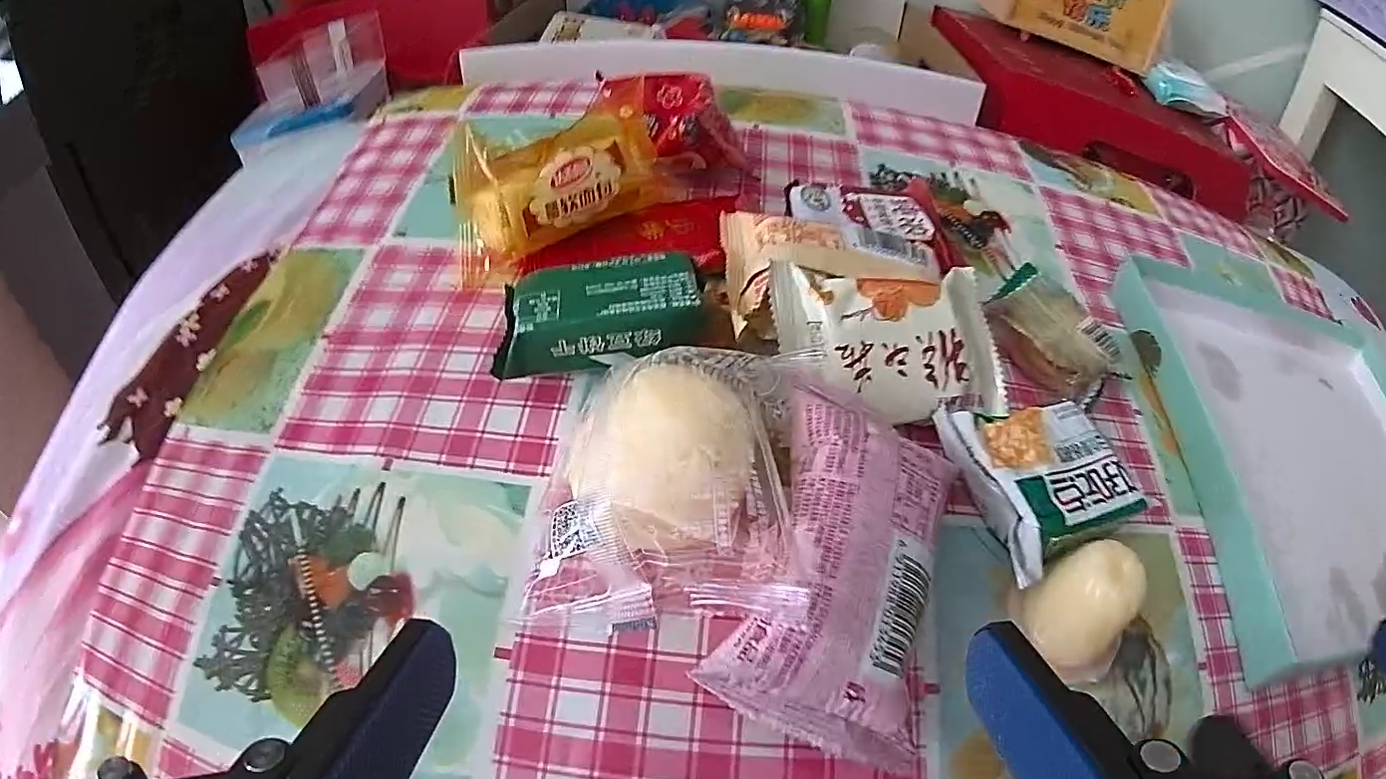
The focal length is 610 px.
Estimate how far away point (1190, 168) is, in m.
0.422
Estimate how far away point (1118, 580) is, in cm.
15.1
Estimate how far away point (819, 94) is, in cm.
39.1
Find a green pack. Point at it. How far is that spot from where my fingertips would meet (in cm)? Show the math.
Where the fingertips would meet: pixel (705, 611), depth ~ 13.1 cm
Green pack: pixel (639, 304), depth ~ 21.3 cm
Ahead = object depth - fingertip depth = 21.3 - 13.1 = 8.2 cm
Right of the fingertips ~ -2.4 cm
Down from the fingertips ~ -8.7 cm
Straight-line distance = sqrt(ahead**2 + right**2 + down**2) = sqrt(8.2**2 + (-2.4)**2 + (-8.7)**2) = 12.2 cm
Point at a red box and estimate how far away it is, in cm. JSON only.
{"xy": [428, 16], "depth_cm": 43.3}
